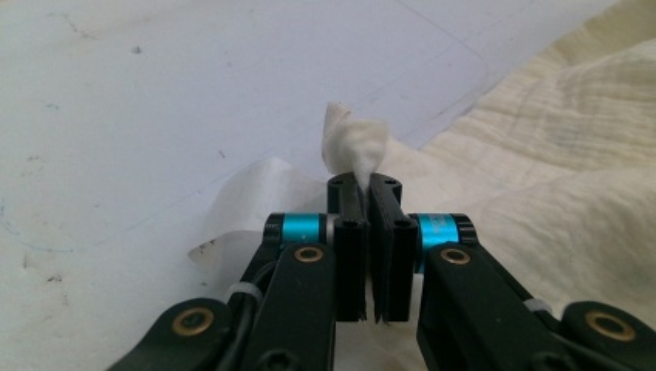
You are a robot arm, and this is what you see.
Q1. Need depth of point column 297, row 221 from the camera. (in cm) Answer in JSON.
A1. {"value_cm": 8.5}

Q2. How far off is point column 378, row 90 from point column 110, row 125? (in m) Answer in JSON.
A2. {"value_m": 0.153}

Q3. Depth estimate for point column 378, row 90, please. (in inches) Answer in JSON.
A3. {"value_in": 8.3}

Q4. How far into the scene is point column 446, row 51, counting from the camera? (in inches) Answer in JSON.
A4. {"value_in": 9.7}

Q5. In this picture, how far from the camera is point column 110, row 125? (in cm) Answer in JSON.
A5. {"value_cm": 17.4}

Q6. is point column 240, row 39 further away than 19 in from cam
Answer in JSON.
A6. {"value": false}

